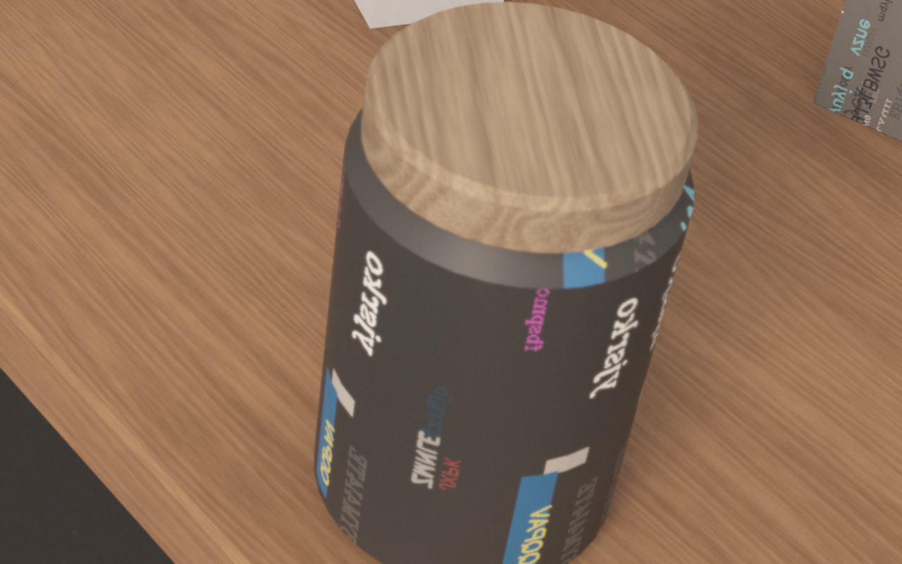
I want to know how far the jar at 498,283 is from the camera. (in cm)
Roughly 35.8 centimetres.
From this vantage point, how far off is the point at 593,417, in cm?
39.5 centimetres, roughly.
what's the real distance the point at 418,3 to the jar at 498,283
(in cm)
Best guess: 25.8 centimetres.
What's the camera depth reading for the point at 461,295, in cm?
The point at 461,295 sits about 36.3 centimetres away.
Checking: how far is the point at 824,43 from my camera right now, in cm?
That's 62.5 centimetres.
